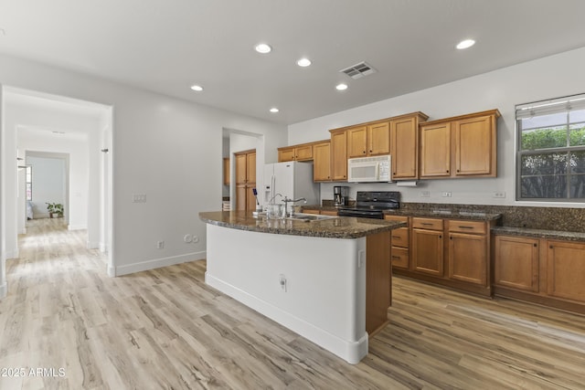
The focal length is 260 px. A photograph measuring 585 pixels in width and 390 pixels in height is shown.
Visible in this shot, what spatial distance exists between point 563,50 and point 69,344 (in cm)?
560

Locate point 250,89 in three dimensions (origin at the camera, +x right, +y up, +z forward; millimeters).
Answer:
(-631, 1596, 4000)

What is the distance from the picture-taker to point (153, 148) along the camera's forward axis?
4.14 metres

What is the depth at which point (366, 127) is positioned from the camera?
4.35 metres

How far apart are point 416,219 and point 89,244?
6360 millimetres

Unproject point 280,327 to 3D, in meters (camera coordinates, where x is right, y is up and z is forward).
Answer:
(-0.11, -1.19, 2.37)

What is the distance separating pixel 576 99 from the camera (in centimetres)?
295

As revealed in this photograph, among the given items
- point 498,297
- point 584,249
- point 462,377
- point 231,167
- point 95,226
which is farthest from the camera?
point 231,167

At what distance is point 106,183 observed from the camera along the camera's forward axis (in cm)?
536

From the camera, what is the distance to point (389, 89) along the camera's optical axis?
4.03m

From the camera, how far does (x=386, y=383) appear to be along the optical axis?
1.69 m

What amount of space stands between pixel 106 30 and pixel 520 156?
15.9 feet

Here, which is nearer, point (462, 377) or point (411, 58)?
point (462, 377)

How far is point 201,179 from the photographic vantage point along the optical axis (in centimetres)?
470

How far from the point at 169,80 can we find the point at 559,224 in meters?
5.16

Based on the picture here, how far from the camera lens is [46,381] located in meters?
1.70

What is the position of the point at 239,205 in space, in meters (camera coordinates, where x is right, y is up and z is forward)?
(-1.38, -0.28, 6.82)

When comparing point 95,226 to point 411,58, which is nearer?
point 411,58

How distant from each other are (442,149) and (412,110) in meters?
0.93

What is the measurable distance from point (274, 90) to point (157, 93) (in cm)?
187

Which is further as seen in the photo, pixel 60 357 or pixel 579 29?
pixel 579 29

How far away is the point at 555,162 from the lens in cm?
314

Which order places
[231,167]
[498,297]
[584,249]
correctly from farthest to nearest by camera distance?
[231,167], [498,297], [584,249]
